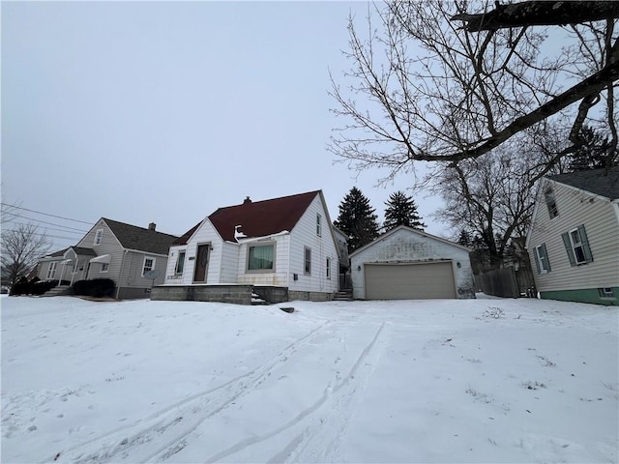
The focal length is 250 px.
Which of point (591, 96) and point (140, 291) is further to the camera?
point (140, 291)

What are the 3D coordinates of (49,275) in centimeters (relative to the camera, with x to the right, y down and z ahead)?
(-2523, 428, 2452)

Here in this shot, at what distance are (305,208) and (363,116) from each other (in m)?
10.4

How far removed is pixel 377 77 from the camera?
4.89 metres

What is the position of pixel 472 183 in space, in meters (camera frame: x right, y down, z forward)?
(14.09, -4.22, 21.81)

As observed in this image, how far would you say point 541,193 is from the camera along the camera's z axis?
1495 cm

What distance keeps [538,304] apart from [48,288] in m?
31.3

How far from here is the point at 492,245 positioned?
21.8 metres

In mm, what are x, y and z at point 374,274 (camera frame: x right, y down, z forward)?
(4693, 3025, 18141)

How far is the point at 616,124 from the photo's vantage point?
5465mm

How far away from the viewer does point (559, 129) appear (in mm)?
5559

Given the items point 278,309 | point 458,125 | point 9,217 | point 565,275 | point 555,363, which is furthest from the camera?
point 9,217

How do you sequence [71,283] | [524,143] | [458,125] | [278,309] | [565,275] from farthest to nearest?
[71,283] → [565,275] → [278,309] → [524,143] → [458,125]

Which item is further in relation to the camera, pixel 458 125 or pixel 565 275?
pixel 565 275

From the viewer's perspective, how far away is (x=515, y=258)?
982 inches

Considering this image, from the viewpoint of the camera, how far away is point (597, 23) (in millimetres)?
4840

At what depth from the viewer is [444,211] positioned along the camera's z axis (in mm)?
24828

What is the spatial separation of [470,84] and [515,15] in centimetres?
142

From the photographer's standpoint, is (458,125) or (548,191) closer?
(458,125)

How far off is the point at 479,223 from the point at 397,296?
12.9 metres

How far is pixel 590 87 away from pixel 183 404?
19.9ft

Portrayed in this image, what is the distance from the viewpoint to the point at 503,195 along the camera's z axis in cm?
2045

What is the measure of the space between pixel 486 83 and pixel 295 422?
5822 millimetres
